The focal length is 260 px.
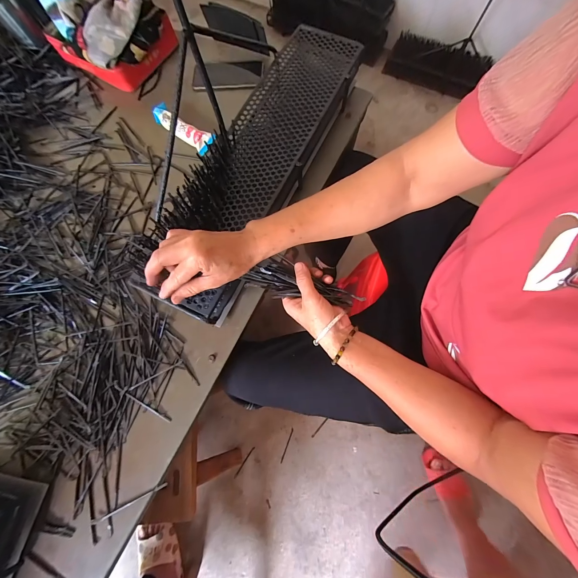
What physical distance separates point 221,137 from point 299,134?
136mm

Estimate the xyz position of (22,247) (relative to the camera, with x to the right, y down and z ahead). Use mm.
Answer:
(-517, -80, 512)

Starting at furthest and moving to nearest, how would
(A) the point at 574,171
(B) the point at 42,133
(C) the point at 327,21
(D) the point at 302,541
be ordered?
(C) the point at 327,21 → (D) the point at 302,541 → (B) the point at 42,133 → (A) the point at 574,171

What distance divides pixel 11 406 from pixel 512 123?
0.76m

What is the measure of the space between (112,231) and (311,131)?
1.381 feet

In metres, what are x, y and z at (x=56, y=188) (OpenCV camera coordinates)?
(-0.477, -0.206, 0.540)

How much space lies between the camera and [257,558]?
0.82 metres

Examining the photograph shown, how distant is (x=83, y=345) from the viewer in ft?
1.47

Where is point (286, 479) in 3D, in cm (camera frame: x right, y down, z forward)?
(-0.7, 62.8, 87.0)

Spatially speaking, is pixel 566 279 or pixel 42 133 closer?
pixel 566 279

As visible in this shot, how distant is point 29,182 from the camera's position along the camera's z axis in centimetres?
55.3

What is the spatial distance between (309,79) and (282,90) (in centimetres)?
6.2

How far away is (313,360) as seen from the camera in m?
0.45

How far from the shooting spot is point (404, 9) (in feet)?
4.28

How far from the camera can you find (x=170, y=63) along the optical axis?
2.176 feet

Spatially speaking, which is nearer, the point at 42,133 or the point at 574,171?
the point at 574,171

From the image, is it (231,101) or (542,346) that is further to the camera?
(231,101)

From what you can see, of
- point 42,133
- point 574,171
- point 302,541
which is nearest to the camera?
point 574,171

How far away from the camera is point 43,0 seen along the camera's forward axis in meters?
0.57

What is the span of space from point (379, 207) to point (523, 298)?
0.17 m

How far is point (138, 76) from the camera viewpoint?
62.5 cm

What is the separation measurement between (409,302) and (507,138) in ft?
0.90

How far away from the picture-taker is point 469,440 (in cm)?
28.1
